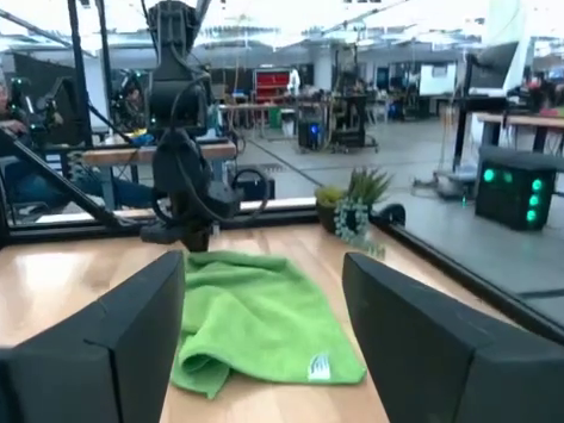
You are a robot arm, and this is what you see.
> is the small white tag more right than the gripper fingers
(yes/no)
yes
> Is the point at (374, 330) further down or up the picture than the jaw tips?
down
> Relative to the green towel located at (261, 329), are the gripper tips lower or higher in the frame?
higher
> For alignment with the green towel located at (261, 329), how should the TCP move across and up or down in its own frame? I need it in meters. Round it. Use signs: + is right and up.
0.02, -0.23
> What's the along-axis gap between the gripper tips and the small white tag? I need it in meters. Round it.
0.20
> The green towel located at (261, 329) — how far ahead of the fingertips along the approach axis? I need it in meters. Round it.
0.27
